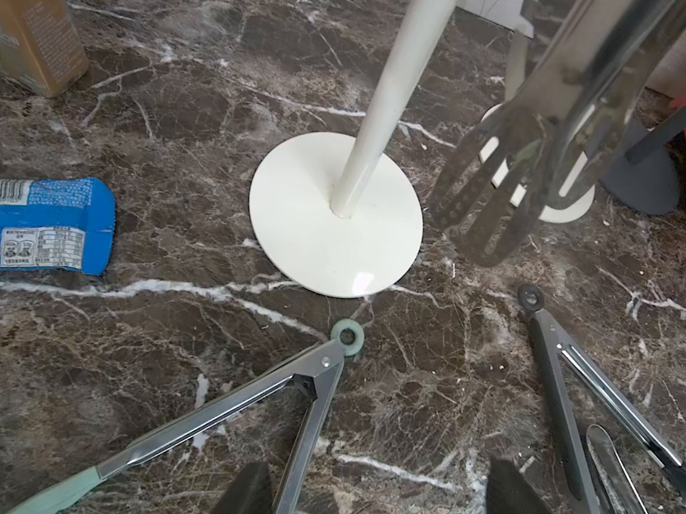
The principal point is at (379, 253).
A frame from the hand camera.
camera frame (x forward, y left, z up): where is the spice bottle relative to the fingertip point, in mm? (132, 211, 184)
